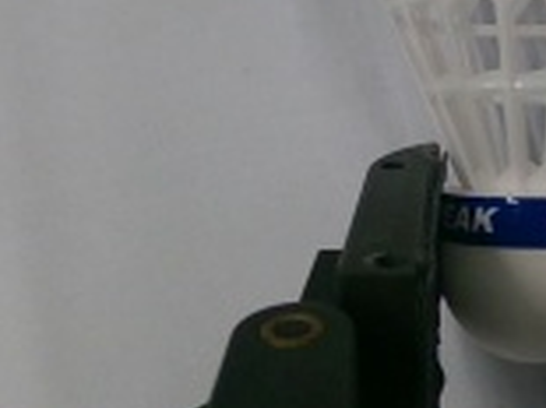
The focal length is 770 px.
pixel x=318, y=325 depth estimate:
69 mm
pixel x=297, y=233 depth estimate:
128 mm
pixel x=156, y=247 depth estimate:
136 mm
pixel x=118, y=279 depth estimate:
138 mm
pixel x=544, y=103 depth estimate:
72 mm
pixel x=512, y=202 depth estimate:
75 mm
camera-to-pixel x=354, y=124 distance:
128 mm
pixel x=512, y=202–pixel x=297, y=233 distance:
56 mm
